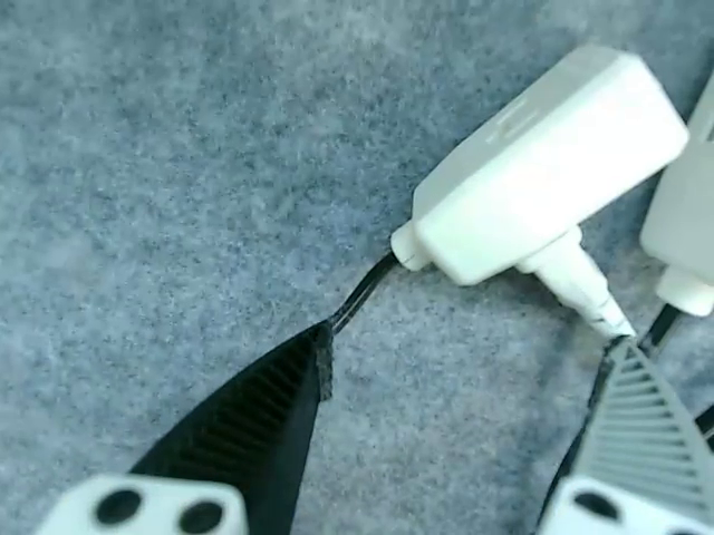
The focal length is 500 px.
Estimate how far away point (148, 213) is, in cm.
12.7
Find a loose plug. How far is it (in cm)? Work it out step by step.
Position in the image: (547, 156)
Edges: (518, 268), (594, 46)
Size in pixels = √((594 - 518)² + (268 - 46)²) = 235 px
True size ≈ 4.4 cm
Depth = focal length × true size / size in pixels = 500 × 4.4 / 235 = 9.4 cm
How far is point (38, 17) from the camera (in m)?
0.11
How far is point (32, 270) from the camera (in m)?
0.14
